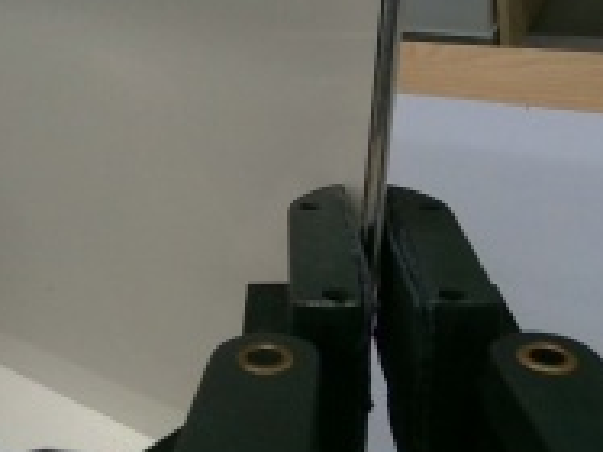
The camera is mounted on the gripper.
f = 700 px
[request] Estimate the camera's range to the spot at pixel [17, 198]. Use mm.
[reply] ~175 mm
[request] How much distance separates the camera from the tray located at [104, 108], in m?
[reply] ~0.15 m
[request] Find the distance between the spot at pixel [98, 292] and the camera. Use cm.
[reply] ~17 cm
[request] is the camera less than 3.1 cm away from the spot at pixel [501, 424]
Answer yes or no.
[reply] No
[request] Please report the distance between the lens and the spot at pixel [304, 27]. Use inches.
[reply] ~4 in
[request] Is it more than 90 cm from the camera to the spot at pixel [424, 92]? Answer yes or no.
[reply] No
